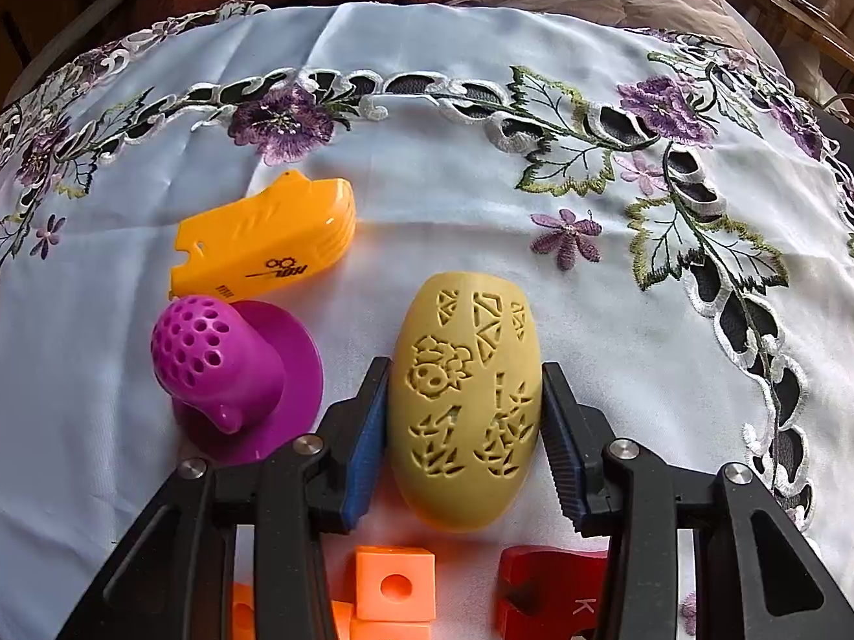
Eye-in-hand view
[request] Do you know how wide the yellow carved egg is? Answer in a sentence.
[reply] It's about 41 mm across.
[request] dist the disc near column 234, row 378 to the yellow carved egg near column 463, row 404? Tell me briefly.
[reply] 59 mm
